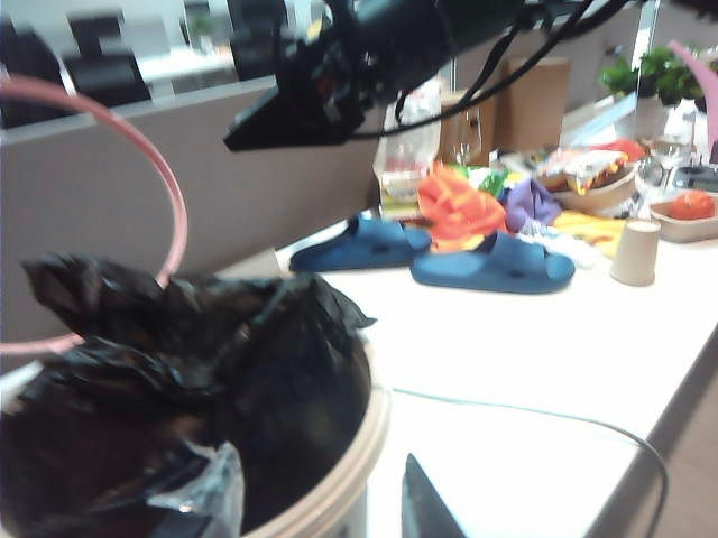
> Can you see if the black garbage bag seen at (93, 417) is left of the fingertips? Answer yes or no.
yes
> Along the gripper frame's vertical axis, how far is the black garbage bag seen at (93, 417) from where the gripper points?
down 9.5 centimeters
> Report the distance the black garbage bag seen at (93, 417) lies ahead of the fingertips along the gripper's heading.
10.8 centimeters
